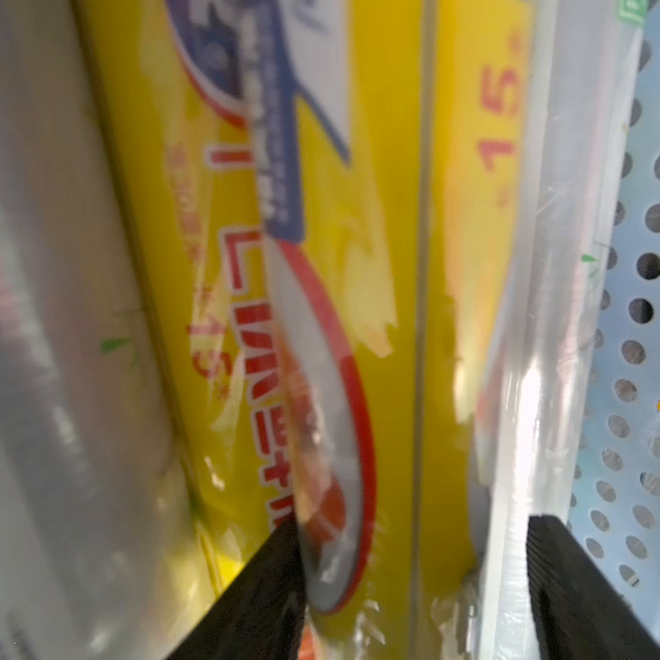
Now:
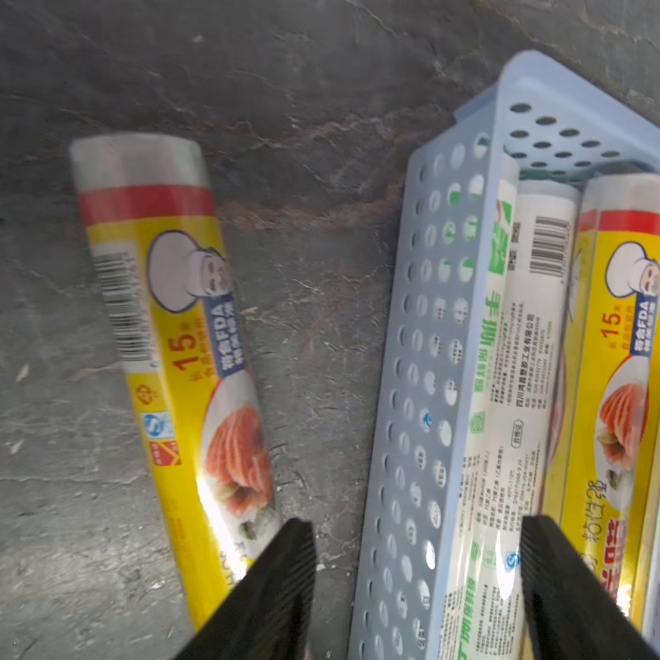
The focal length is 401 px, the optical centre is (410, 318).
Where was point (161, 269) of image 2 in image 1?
out of view
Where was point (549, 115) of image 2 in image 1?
out of view
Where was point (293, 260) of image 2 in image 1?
out of view
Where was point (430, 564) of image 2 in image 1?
out of view
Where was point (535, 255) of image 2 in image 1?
out of view
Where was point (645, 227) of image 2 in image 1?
out of view
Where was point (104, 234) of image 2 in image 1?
out of view
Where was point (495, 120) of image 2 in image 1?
out of view
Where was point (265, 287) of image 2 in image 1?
out of view
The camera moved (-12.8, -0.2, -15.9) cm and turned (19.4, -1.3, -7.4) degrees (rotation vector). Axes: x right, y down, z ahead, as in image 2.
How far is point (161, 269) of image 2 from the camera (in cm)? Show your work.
Same point in image 1: out of view, so can't triangulate
Estimated depth ≈ 13.2 cm
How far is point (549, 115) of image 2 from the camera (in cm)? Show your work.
Same point in image 1: out of view, so can't triangulate
Estimated depth ≈ 16.1 cm
